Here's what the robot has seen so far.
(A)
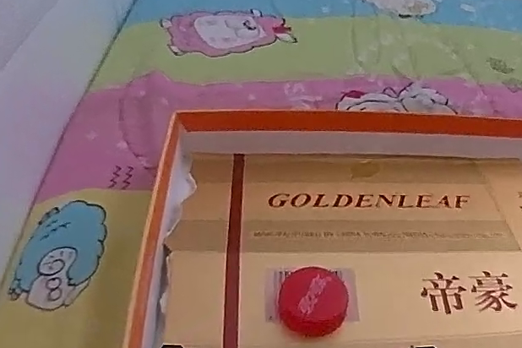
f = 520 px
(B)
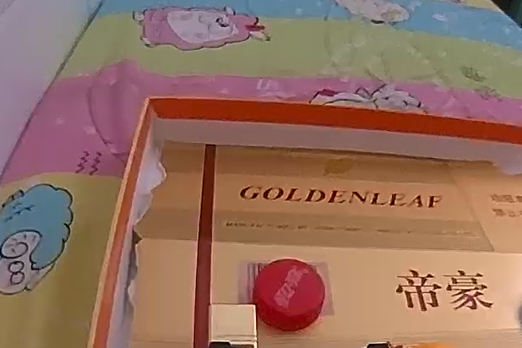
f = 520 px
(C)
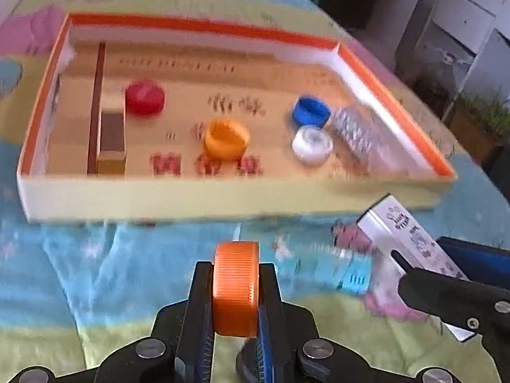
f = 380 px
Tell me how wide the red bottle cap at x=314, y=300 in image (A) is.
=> 1.2 inches
